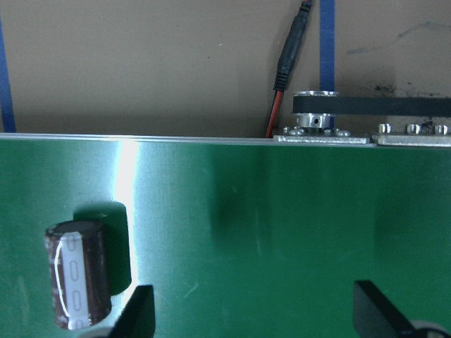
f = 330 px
How far must the end effector move forward until its tips are level with the capacitor @ <74, 242>? Tell me briefly.
Answer: It's 1.6 centimetres.
sideways and vertical correction to aim the gripper at the capacitor @ <74, 242>? Tell me briefly.
Answer: 9.4 centimetres left and 1.8 centimetres up.
